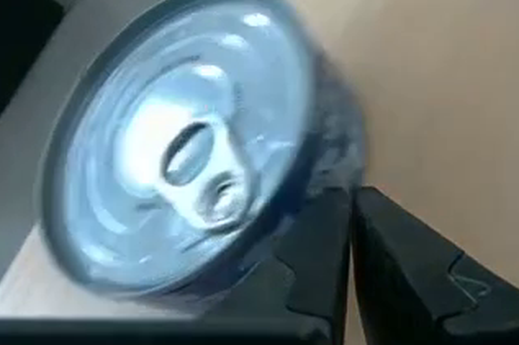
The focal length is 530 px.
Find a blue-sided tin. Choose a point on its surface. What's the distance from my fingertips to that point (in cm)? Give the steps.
Where the fingertips would meet: pixel (350, 208), depth ≈ 11.0 cm
Blue-sided tin: pixel (207, 134), depth ≈ 12.5 cm
Ahead = object depth − fingertip depth = 12.5 − 11.0 = 1.5 cm
Right of the fingertips ≈ -3.2 cm
Down from the fingertips ≈ -1.5 cm
Distance = √(ahead² + right² + down²) = √(1.5² + (-3.2)² + (-1.5)²) = 3.8 cm
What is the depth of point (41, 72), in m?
2.181
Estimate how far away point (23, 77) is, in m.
2.245
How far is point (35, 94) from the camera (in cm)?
213.4
